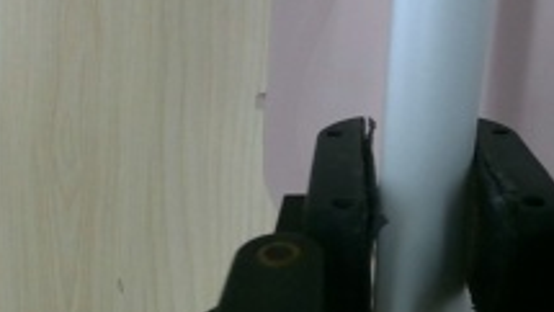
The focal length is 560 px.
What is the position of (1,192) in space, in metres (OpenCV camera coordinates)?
(-0.173, 0.022, 0.388)

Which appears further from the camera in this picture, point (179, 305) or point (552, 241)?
point (179, 305)

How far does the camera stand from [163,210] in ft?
1.186

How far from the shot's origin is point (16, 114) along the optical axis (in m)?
0.372

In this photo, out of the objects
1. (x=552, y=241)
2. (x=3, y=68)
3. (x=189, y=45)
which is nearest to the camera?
(x=552, y=241)

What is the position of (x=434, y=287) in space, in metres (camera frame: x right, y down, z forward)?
(0.025, 0.021, 0.086)

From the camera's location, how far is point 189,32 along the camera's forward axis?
0.332 m

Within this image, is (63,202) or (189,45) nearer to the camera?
(189,45)

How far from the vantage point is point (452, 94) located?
0.078m

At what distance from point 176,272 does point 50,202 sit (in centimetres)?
9.2

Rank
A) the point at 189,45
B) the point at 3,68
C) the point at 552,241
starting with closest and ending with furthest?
the point at 552,241 < the point at 189,45 < the point at 3,68

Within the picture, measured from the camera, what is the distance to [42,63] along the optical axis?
1.182 ft

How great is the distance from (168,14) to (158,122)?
65 mm

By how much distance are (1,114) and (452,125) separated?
1.162 ft

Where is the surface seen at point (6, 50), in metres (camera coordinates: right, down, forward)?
(-0.162, -0.065, 0.365)

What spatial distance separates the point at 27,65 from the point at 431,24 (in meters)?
0.336

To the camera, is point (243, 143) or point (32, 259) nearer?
point (243, 143)

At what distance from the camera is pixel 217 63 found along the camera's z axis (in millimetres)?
332

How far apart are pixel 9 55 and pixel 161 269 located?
0.161m

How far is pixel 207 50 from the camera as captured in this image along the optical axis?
332 mm

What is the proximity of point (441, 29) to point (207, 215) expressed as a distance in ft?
0.953

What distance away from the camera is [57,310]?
15.64 inches

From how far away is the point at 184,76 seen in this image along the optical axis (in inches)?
13.34
